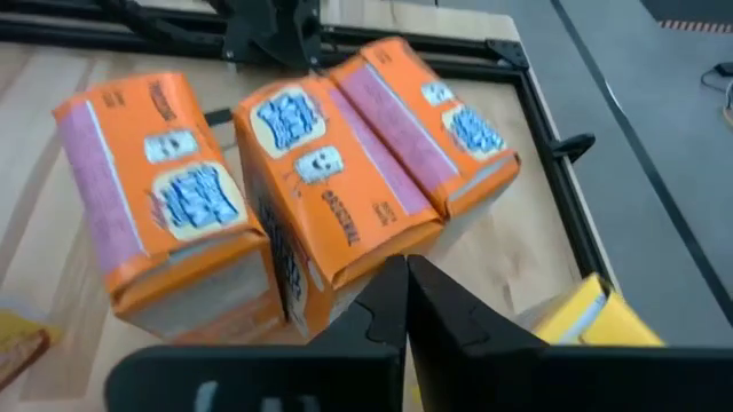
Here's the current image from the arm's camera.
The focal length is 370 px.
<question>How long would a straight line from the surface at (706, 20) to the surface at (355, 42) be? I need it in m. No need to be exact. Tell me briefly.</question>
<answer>roughly 3.23 metres</answer>
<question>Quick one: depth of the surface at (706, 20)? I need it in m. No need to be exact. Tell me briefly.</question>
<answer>Depth: 2.52 metres.</answer>
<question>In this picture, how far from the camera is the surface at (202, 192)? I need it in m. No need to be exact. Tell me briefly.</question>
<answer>0.10 metres, roughly.</answer>
